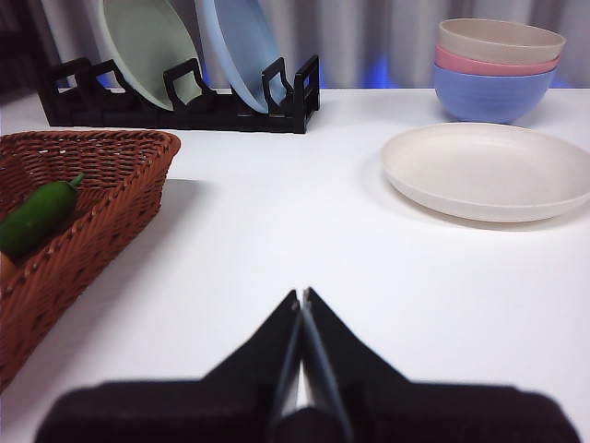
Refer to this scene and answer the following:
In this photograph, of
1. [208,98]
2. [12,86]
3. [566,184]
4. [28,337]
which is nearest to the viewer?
[28,337]

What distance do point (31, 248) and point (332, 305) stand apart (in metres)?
0.238

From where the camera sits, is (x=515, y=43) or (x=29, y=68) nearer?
(x=515, y=43)

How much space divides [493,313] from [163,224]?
286 millimetres

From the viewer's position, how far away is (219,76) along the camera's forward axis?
0.785m

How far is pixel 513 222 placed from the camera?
36.3 centimetres

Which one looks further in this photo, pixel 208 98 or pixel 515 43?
pixel 208 98

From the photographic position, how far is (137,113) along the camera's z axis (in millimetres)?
613

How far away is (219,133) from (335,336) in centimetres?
53.5

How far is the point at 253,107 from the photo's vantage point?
1.849 ft

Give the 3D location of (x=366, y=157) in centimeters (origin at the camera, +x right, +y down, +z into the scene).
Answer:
(7.7, -7.6, 50.0)

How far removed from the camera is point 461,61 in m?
0.496

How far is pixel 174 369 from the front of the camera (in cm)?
25.0

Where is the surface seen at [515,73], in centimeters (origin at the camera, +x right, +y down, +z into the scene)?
(24.4, -16.8, 47.9)

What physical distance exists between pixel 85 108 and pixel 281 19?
1.169 ft

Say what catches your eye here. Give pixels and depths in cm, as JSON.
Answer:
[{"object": "cucumber", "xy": [36, 218], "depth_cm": 32.7}]

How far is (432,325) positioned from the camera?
26.9cm

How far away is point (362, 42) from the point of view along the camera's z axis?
2.366 ft
